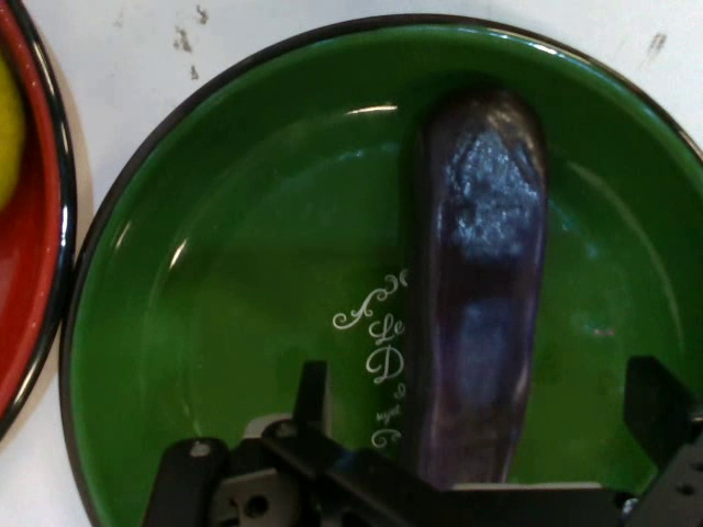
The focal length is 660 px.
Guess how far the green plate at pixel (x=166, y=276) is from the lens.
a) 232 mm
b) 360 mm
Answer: a) 232 mm
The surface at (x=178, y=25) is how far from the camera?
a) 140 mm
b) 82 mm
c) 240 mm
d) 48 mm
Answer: c) 240 mm
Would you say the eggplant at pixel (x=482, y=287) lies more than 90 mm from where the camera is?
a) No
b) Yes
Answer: b) Yes
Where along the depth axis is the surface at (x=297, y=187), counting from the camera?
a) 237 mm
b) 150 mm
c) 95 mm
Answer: a) 237 mm
